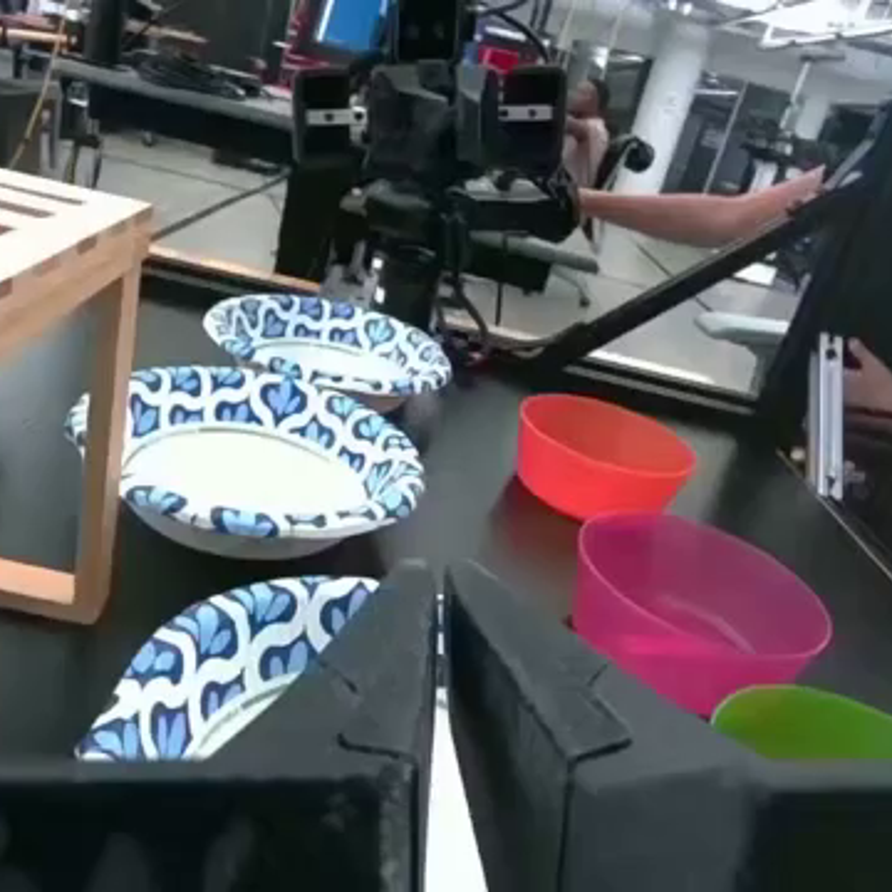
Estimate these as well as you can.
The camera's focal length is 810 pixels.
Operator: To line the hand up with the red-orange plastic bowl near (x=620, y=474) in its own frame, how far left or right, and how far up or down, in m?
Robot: right 0.145; down 0.124
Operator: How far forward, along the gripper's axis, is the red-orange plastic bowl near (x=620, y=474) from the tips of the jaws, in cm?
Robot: 36.3
